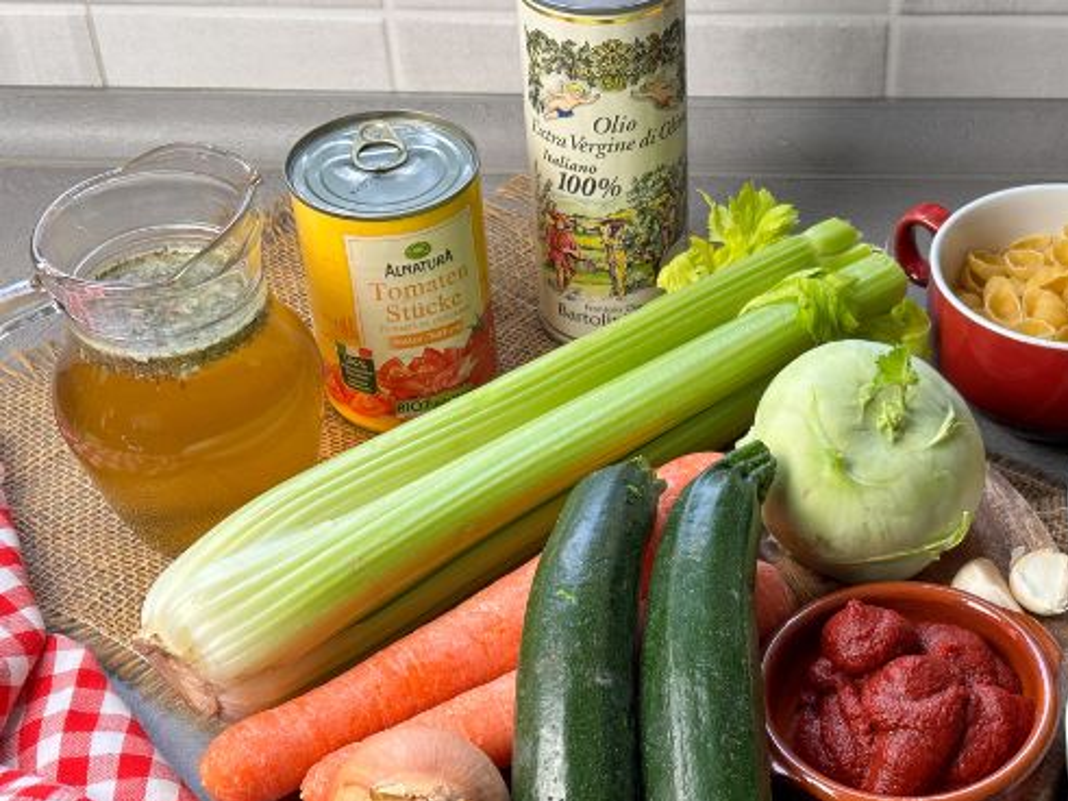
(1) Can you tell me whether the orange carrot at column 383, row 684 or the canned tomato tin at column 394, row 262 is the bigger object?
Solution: the orange carrot
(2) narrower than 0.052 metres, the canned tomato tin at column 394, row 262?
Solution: no
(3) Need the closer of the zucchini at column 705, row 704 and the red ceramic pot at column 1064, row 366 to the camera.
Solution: the zucchini
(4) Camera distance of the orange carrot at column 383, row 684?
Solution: 0.94 metres
